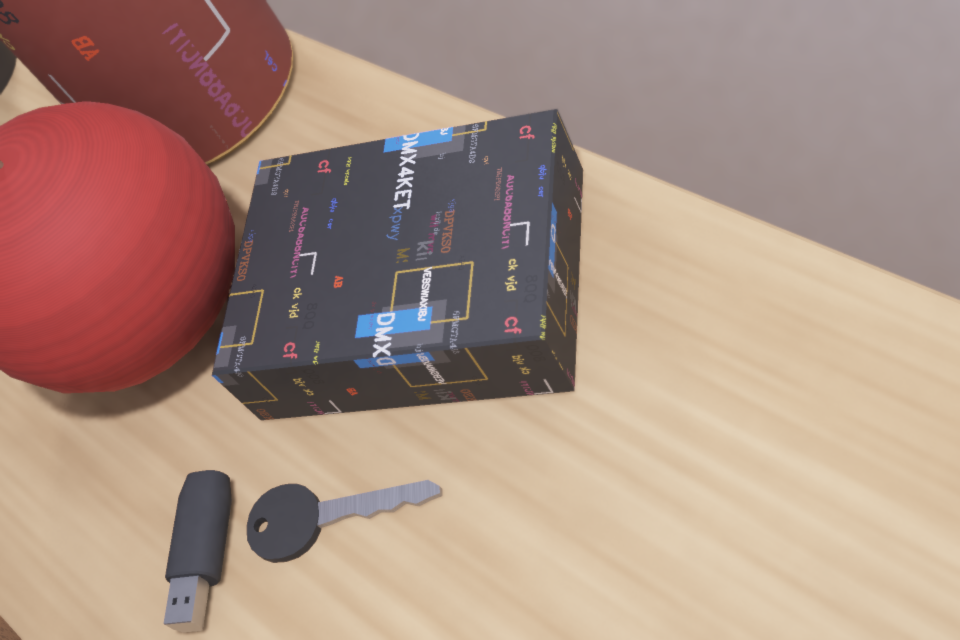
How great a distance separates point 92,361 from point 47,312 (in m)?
0.019

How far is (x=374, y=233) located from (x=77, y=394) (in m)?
0.114

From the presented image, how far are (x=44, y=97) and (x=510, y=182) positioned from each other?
8.86 inches

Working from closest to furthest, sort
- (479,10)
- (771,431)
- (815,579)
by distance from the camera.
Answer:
(815,579)
(771,431)
(479,10)

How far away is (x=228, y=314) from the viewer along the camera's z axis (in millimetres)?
307

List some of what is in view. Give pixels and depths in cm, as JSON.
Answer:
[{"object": "box", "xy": [408, 272], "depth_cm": 29.4}]

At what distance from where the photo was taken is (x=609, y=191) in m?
0.321

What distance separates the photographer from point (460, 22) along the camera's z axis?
666mm

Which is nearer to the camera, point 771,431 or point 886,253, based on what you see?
point 771,431

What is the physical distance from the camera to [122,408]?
341 mm

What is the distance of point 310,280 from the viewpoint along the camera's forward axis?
303 millimetres

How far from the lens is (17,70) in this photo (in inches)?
17.75

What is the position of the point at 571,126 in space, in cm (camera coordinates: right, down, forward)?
(5.4, -11.4, 68.4)

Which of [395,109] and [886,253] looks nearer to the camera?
[395,109]

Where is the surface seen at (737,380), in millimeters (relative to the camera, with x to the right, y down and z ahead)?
(62, 15, 278)

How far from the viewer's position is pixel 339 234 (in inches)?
12.15

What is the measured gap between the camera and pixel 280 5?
2.705 ft

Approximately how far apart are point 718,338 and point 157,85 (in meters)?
0.185
